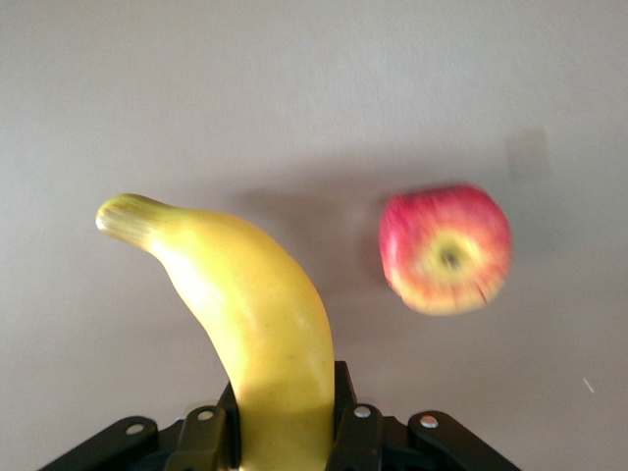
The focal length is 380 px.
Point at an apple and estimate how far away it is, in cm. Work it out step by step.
Position in the image: (445, 240)
Endpoints: (382, 260), (510, 240)
Apparent size = √((510 - 382)² + (260 - 240)²) = 130 px
Real size ≈ 6.3 cm
Depth = focal length × real size / apparent size = 380 × 6.3 / 130 = 18.4 cm
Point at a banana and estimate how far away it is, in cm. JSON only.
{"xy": [256, 303], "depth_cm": 11.7}
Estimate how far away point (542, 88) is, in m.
0.217
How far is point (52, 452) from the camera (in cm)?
31.6
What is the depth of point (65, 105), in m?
0.239
